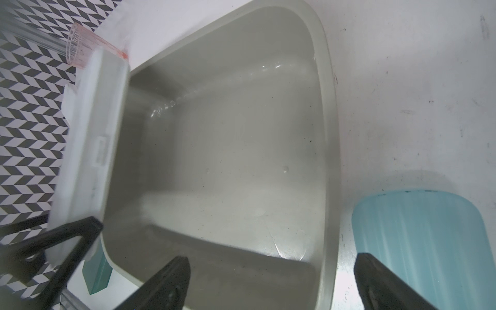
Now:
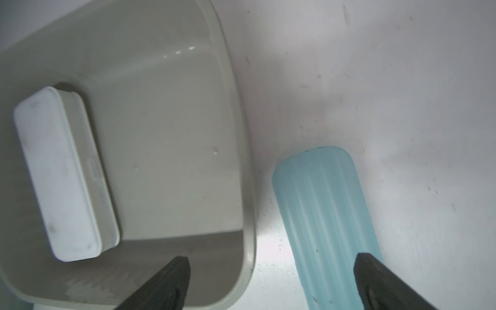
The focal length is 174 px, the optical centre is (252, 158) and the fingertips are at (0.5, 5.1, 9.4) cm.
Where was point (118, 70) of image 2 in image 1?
[208, 84]
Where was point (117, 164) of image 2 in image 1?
[191, 164]
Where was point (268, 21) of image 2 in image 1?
[367, 38]
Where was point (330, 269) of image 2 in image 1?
out of view
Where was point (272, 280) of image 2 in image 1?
out of view
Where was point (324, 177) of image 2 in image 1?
[428, 227]
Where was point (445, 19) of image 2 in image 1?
out of view
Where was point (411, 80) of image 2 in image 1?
out of view
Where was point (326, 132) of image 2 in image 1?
[434, 171]
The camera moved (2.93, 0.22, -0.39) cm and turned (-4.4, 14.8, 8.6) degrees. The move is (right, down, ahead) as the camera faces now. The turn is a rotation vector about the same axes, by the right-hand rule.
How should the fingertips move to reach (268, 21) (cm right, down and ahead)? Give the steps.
In image 1: (367, 38)
Lens distortion: small
Without the rotation = (367, 38) rotated by (4.4, -14.8, -8.6) degrees = (297, 20)
Parallax in x = 297 - 268 = 29 px
Pixels from centre = 297 - 252 = 45 px
Depth = (focal length · move right - pixels from centre · move ahead) / parallax = (174 · 2.93 - 45 · (-0.39)) / 29 = (509.82 - (-17.55)) / 29 = 527.37 / 29 = 18.2 cm
Right of the camera ≈ 1.6 cm
Down from the camera ≈ -13.4 cm
Offset = (right, down, depth) - fingertips = (1.6, -13.4, 18.2) - (0.5, 5.1, 9.4) = (1.1, -18.5, 8.8) cm
Would the fingertips close on that exact spot? no
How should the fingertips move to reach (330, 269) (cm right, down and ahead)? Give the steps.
In image 1: out of view, so can't triangulate
Depth by eye ≈ 17.5 cm
Right of the camera ≈ 7.8 cm
Down from the camera ≈ 10.3 cm
Offset = (right, down, depth) - fingertips = (7.8, 10.3, 17.5) - (0.5, 5.1, 9.4) = (7.3, 5.2, 8.1) cm
Would the fingertips close on that exact spot? no
